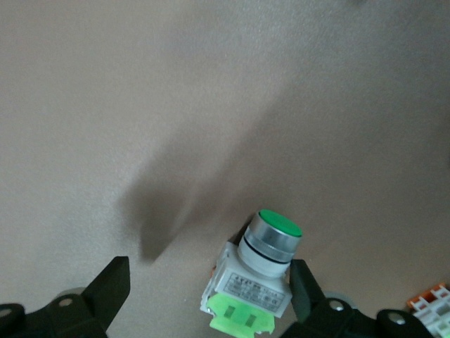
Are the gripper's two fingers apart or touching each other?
Apart

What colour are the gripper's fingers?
Black

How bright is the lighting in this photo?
Rather dim, with soft shadows

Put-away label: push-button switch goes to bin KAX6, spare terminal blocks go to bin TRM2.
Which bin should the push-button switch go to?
The push-button switch should go to bin KAX6.

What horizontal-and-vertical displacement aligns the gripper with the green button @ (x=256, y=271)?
2.4 cm to the right, 1.7 cm up

